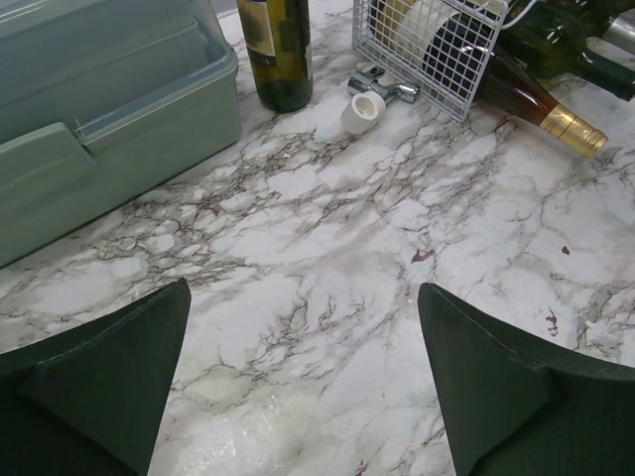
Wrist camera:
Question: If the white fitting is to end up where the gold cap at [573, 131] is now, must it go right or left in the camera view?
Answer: Right.

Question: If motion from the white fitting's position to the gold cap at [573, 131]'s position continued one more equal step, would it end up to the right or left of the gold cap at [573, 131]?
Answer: Right.

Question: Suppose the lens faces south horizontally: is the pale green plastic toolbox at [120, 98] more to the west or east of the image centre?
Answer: East.

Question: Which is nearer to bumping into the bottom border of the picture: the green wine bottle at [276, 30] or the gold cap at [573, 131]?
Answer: The gold cap.

